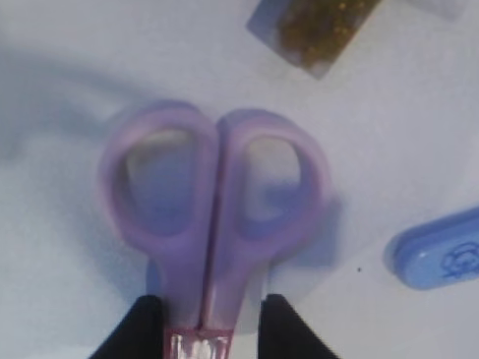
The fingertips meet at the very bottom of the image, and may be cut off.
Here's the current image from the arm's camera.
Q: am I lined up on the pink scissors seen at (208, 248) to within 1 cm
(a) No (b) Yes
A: a
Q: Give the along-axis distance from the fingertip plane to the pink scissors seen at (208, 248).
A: 0.6 cm
